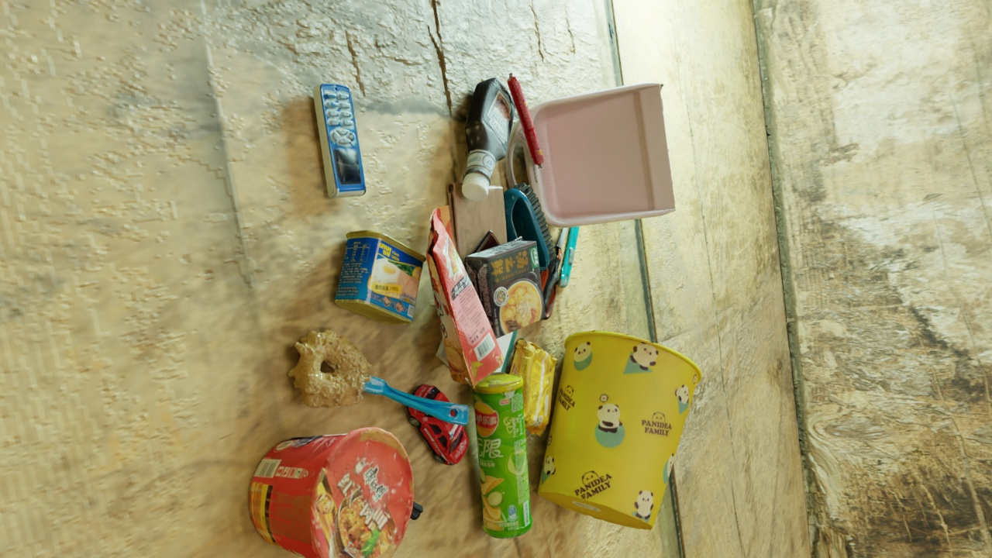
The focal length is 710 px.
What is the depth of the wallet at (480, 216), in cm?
100.6
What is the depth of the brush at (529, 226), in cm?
109.0
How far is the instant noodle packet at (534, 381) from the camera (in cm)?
108.6
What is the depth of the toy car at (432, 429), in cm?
90.4
